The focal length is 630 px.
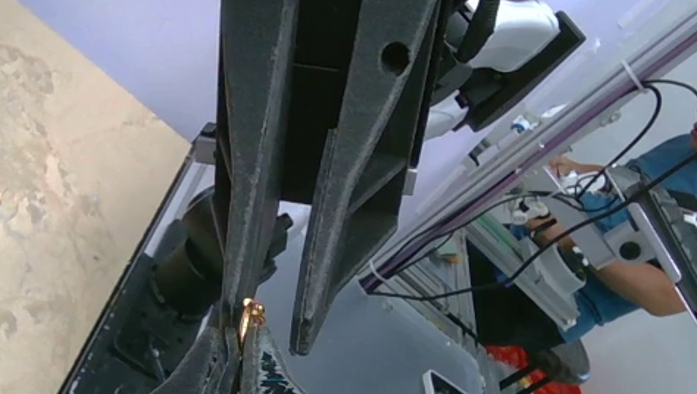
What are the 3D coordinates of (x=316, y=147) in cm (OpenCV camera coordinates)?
(-1.1, -1.6, 21.3)

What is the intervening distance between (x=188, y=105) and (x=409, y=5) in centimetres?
67.2

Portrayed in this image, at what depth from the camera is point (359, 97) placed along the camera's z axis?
6.73 inches

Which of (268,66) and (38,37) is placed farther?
(38,37)

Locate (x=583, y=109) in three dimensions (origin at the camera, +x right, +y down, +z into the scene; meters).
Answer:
(0.259, -0.096, 0.747)

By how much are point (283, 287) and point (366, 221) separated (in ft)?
1.843

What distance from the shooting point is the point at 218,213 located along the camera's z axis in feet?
0.667

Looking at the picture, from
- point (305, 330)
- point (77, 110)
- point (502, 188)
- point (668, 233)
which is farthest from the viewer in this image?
point (502, 188)

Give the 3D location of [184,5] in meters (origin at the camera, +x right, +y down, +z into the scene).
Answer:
(-0.195, -0.226, 0.740)

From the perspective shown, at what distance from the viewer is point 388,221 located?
213 mm

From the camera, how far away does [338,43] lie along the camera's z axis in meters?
0.199

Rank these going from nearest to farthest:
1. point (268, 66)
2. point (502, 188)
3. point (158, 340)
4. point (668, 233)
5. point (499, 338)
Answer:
point (268, 66) < point (158, 340) < point (668, 233) < point (502, 188) < point (499, 338)

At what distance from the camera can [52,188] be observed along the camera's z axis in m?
0.565

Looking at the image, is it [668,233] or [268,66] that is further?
[668,233]

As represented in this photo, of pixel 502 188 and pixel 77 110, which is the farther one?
pixel 502 188

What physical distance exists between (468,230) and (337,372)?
27.39 inches

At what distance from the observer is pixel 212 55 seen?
0.772 meters

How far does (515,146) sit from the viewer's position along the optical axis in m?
0.789

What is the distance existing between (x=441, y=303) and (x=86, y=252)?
630 mm

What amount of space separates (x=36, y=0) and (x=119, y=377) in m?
0.496

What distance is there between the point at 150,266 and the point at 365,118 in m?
0.468

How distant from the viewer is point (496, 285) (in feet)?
4.598

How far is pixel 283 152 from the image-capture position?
0.668ft
